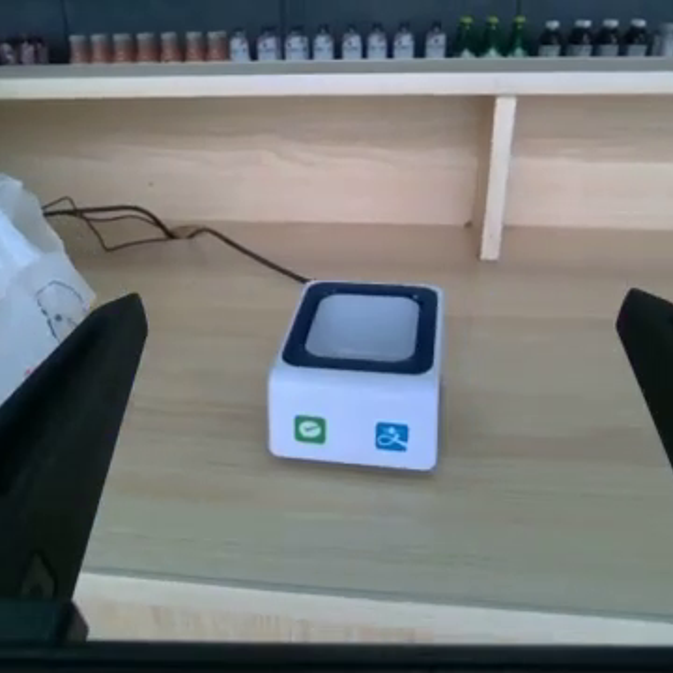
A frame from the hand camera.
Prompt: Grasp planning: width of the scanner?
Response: Around 9.0 centimetres

